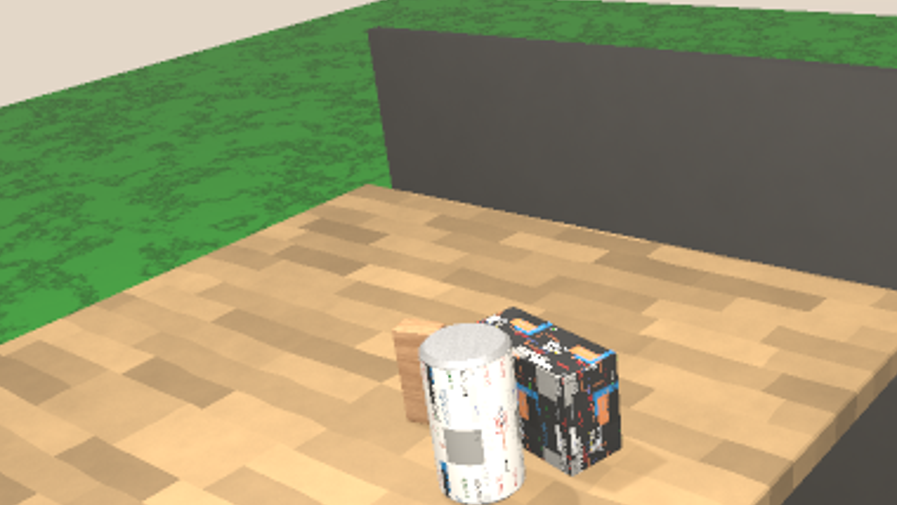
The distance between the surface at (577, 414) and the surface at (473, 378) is 3.8 in.
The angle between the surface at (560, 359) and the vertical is 89 deg.
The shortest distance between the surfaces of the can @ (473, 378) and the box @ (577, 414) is 0.7 in.
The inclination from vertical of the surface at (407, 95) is 0 deg.
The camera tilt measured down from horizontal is 22 deg.
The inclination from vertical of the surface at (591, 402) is 0 deg.
